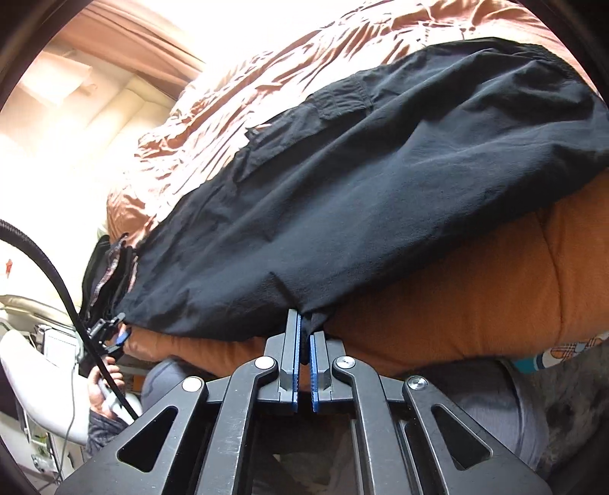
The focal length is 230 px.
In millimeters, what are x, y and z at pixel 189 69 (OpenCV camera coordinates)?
(-812, -1377, 1170)

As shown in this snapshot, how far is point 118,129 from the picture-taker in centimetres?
110.6

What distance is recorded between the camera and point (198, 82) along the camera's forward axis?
1076 mm

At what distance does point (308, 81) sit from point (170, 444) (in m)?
0.563

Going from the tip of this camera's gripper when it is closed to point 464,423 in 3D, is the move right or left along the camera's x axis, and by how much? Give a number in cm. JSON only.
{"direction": "right", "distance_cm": 4.5}

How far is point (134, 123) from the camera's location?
1211 mm

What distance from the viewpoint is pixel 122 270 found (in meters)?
0.565

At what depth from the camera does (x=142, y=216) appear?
73.7 cm

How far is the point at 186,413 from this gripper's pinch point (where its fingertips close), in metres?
0.084

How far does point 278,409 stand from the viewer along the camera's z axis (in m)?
0.068

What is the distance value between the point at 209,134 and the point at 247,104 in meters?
0.176

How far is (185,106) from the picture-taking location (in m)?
0.985

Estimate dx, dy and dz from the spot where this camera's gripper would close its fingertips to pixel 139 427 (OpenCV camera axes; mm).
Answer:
(-47, 9, -85)

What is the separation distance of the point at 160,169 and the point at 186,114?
374 millimetres

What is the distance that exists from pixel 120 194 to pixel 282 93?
0.768 meters

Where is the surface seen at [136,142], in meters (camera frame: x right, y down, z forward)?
(-1.150, -0.829, 1.229)

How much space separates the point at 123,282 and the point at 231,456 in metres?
0.689

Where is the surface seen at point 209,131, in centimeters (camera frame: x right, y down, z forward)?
(-30.6, -42.6, 66.5)

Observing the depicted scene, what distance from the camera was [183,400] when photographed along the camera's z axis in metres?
0.057

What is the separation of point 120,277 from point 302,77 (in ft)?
2.325

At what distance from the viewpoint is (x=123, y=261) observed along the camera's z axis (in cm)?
57.1
